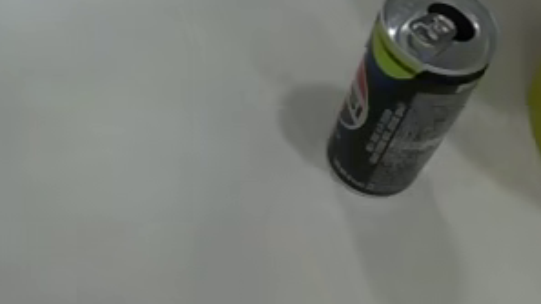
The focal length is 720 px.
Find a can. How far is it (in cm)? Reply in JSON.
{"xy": [408, 88], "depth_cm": 29.9}
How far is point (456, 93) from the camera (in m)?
0.303
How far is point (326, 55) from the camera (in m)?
0.417
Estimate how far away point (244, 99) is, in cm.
39.1
